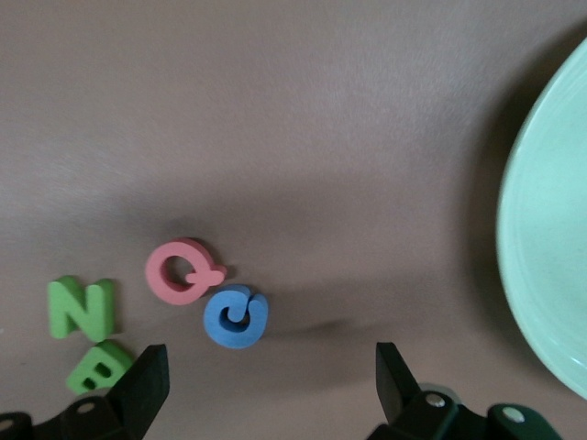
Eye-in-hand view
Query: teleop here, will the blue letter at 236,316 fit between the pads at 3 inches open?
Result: yes
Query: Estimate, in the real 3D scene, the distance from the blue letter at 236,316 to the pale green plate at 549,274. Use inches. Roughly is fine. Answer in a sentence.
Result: The pale green plate at 549,274 lies at a distance from the blue letter at 236,316 of about 6 inches.
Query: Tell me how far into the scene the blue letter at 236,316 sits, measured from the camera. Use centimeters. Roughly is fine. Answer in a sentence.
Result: From where the picture was taken, the blue letter at 236,316 is about 18 centimeters away.
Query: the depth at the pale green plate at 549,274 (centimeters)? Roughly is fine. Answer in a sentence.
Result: The pale green plate at 549,274 is at a depth of 17 centimeters.
